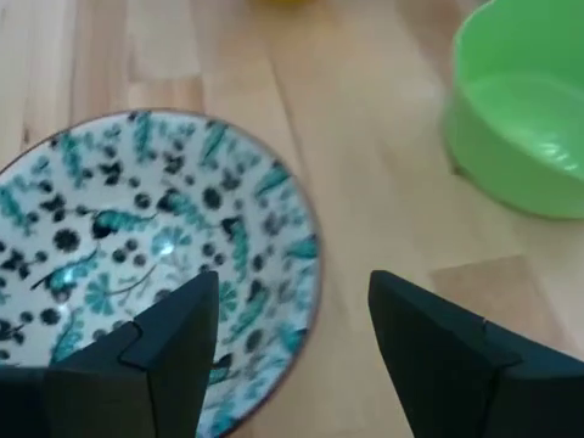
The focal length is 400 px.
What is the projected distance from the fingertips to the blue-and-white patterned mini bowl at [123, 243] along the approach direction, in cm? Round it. Roughly 6 cm.
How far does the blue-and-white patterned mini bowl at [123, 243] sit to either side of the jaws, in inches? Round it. Left by 3 in.
